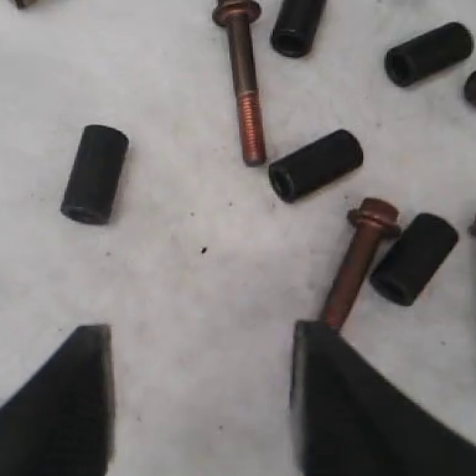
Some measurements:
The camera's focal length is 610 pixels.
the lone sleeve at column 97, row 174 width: 1.7cm
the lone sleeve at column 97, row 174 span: 3.5cm
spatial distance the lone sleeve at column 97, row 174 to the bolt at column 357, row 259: 9.8cm
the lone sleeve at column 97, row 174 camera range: 21.1cm
